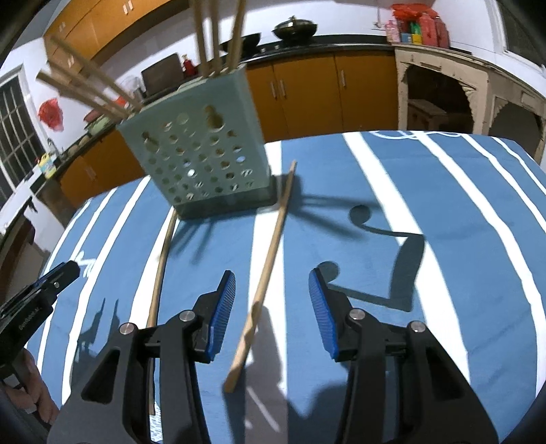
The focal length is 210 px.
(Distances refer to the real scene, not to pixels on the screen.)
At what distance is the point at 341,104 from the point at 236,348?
1.400m

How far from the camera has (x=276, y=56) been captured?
94.5 centimetres

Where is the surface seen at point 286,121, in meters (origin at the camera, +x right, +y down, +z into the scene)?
(0.087, -0.652, 1.269)

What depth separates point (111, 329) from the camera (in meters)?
0.153

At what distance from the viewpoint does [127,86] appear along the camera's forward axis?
1.339 metres

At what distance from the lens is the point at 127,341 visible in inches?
2.19

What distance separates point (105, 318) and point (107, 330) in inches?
0.71

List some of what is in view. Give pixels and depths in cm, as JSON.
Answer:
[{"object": "pale green perforated holder", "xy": [201, 150], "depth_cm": 18.0}]

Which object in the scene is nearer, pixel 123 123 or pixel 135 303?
pixel 123 123

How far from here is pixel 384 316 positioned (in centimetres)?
12.3

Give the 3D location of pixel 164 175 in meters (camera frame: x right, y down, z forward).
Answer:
(-0.115, -0.049, 0.200)

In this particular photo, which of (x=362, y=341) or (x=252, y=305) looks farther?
(x=252, y=305)

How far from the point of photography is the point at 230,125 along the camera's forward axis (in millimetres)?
162

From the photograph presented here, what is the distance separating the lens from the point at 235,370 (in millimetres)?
118

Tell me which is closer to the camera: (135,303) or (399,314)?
(399,314)

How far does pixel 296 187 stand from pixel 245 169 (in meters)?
0.068

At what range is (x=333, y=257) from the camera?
0.167 meters

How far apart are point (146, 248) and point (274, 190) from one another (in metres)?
0.175
